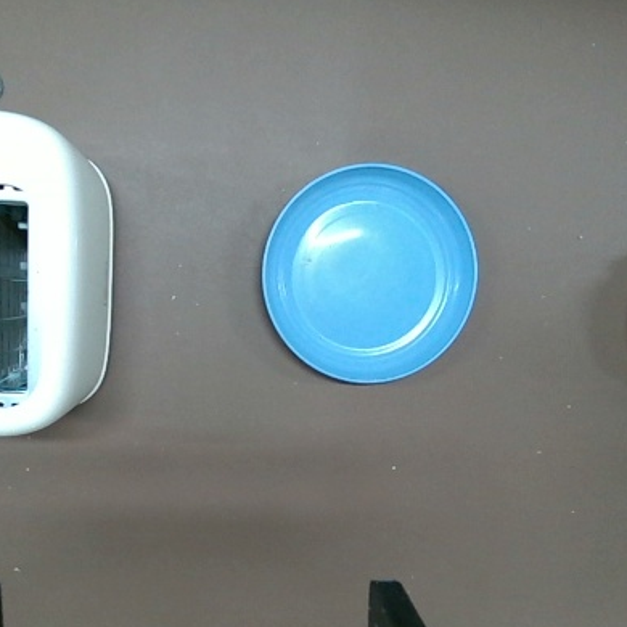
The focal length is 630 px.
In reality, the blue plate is 19.7cm wide.
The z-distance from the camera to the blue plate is 58.0cm.
